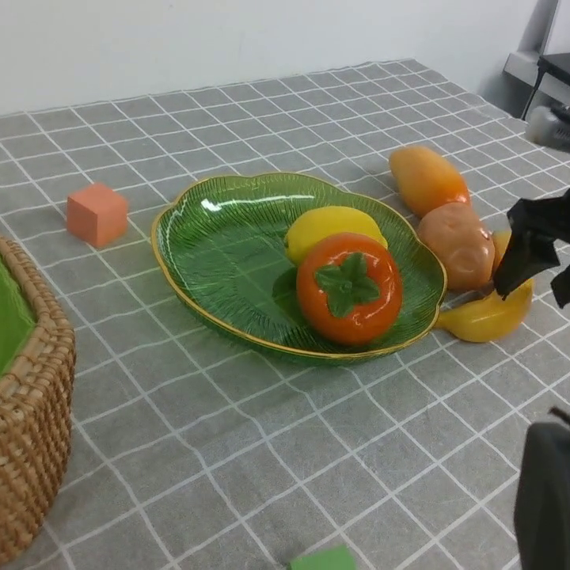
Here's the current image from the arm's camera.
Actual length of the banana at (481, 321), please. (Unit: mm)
I make the banana at (481, 321) about 76 millimeters.
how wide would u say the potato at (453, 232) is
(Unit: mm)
About 52 millimeters across.
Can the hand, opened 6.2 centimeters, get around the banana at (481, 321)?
yes
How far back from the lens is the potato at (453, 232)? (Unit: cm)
It's about 66.5 centimeters away.
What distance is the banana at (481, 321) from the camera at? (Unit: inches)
The depth is 24.5 inches.
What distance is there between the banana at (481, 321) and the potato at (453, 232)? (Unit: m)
Around 0.094 meters.
